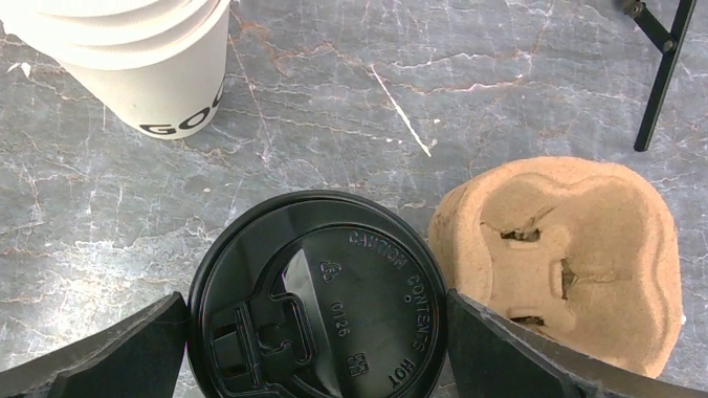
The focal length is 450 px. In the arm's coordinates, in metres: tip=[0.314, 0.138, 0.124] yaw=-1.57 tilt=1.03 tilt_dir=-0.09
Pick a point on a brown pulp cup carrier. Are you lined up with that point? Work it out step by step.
Brown pulp cup carrier: at (569, 251)
Spot straight below the gripper: (314, 303)
Offset right in the picture ≈ 0.148 m
Offset up in the picture ≈ 0.030 m
Picture right, in the arm's axes = (cos(yaw), sin(yaw)) = (cos(-1.57), sin(-1.57)) = (0.001, -1.000)
Picture up, in the arm's axes = (-sin(yaw), cos(yaw)) = (1.000, 0.001)
Move = offset right × picture right + offset up × picture up = 0.148 × (0.001, -1.000) + 0.030 × (1.000, 0.001) = (0.030, -0.148) m
Goal = tip + move = (0.314, 0.138) + (0.030, -0.148) = (0.344, -0.010) m
Length of the move = √(0.030² + (-0.148)²) = 0.151 m
Lined up (within 0.02 m)? 0.151 ≥ 0.02, so no
